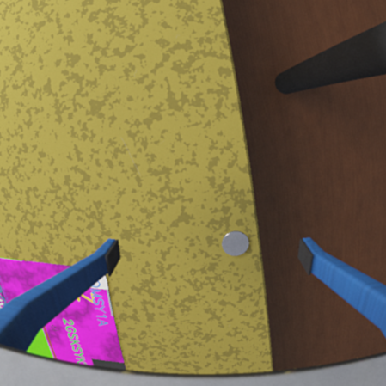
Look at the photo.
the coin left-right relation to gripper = right
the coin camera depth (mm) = 264
